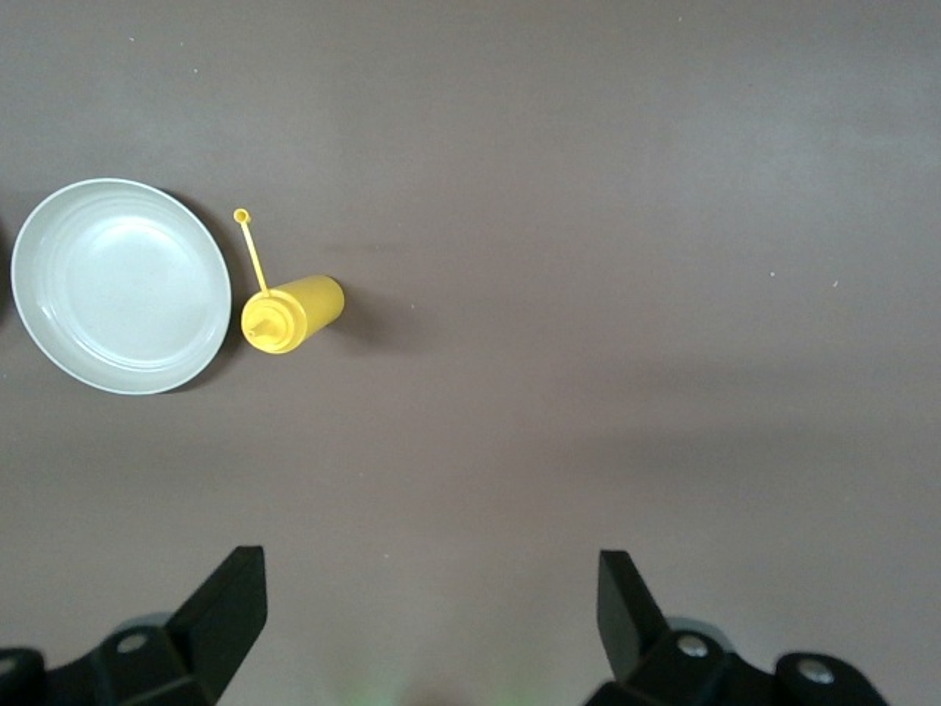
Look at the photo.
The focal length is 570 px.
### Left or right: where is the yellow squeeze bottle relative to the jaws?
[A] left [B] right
A

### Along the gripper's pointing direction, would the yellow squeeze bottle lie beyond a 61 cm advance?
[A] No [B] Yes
A

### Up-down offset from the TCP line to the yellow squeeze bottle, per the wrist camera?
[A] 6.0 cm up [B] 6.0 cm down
A

